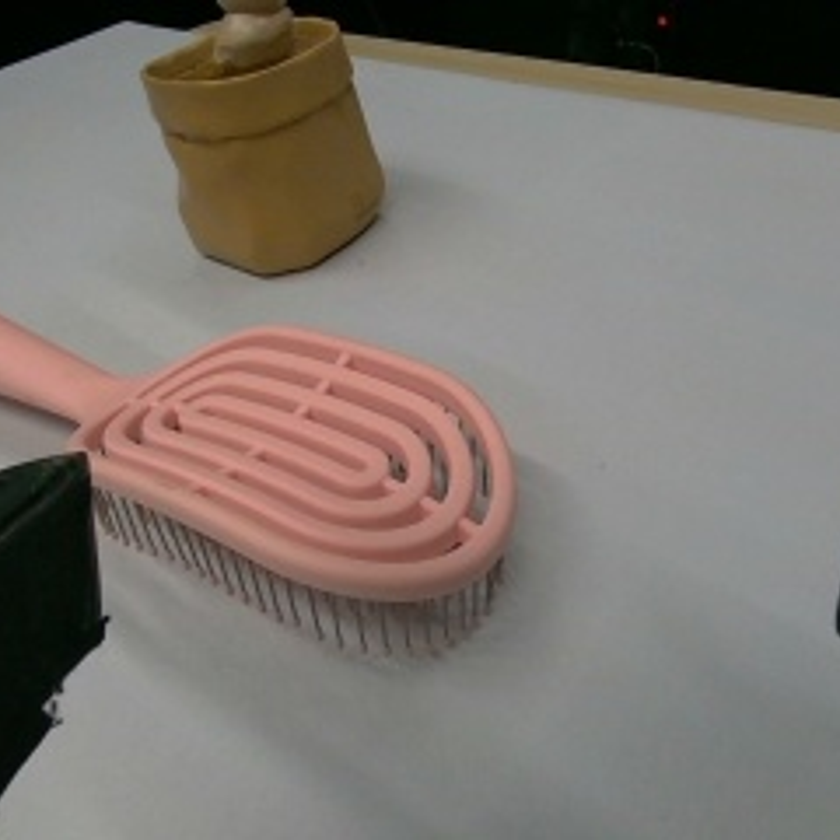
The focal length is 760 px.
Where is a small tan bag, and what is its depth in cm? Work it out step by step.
Position in the image: (264, 159)
Opposite edges: (248, 75), (302, 267)
Size in the image = sqrt((302 - 248)^2 + (267 - 75)^2) = 199 px
Real size: about 7.3 cm
Depth = focal length * real size / size in the image = 760 * 7.3 / 199 = 27.9 cm
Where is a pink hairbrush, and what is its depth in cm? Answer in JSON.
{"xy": [271, 449], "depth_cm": 17.8}
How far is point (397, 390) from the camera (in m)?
0.190
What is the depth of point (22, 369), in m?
0.231
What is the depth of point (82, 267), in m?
0.331
